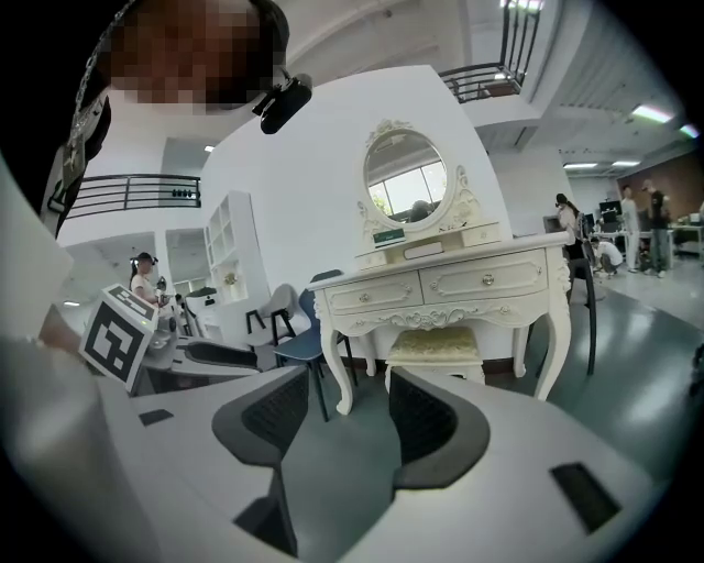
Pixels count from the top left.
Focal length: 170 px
Query: Please determine how far apart the surface at (325, 418) and the surface at (433, 430) are. Use cm.
Result: 96.0 cm
Query: I'm trying to figure out if the surface at (433, 430) or the surface at (430, 166) is closer to the camera. Which?
Result: The surface at (433, 430)
Query: Say which is more distant from the camera: the surface at (272, 317) or the surface at (204, 221).
Result: The surface at (204, 221)
Query: Figure out whether the surface at (353, 140) or the surface at (266, 419) is nearer the camera.
Result: The surface at (266, 419)
Query: So how far is the surface at (266, 419) from the surface at (353, 140)? Use cm.
Result: 122.1 cm
Query: What's the distance to the surface at (325, 418) from the camera position? Use cm.
Result: 74.8 cm
Query: Measure the surface at (430, 166) to the surface at (204, 221), straight line. Use cm.
Result: 318.4 cm
